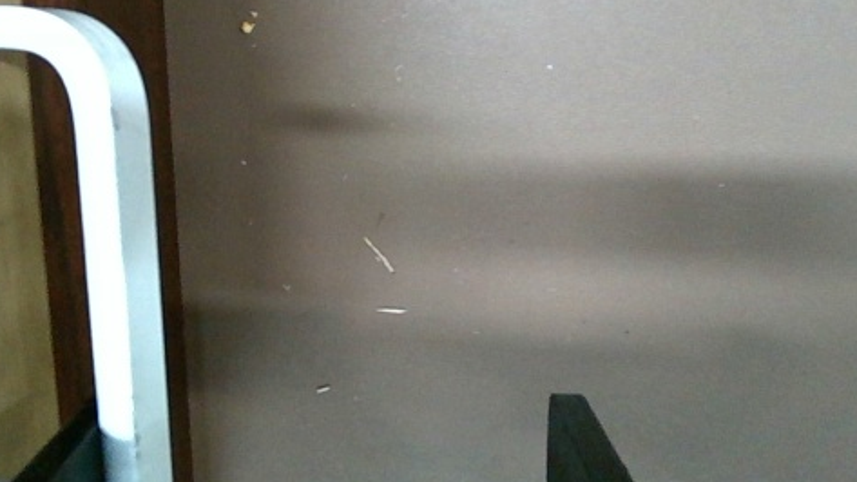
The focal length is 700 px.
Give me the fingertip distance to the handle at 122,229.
7.3 cm
